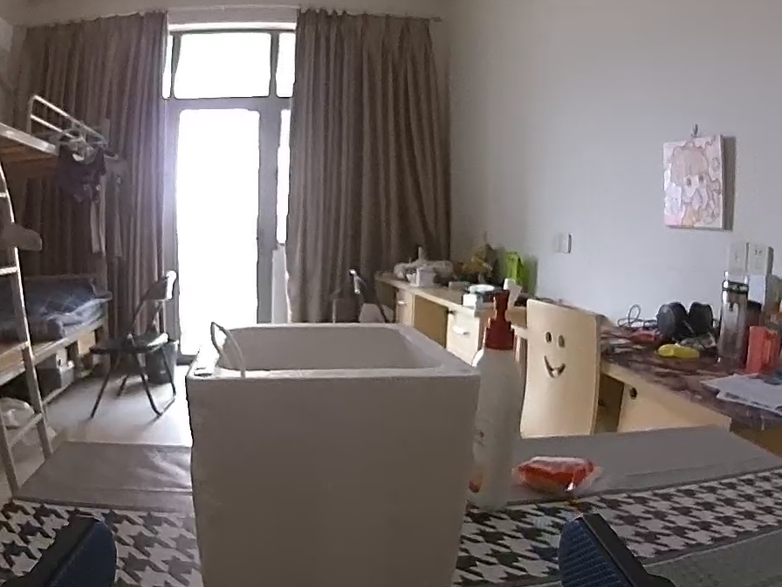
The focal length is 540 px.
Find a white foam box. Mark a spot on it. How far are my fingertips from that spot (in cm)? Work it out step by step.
Where the fingertips would meet: pixel (335, 502), depth ≈ 13.1 cm
White foam box: pixel (329, 438), depth ≈ 29.9 cm
Forward = object depth - fingertip depth = 29.9 - 13.1 = 16.8 cm
Right of the fingertips ≈ -0.4 cm
Down from the fingertips ≈ 0.7 cm
Straight-line distance = √(forward² + right² + down²) = √(16.8² + (-0.4)² + 0.7²) = 16.8 cm
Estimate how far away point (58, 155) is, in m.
2.46
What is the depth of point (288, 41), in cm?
355.4
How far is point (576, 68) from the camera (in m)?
1.96
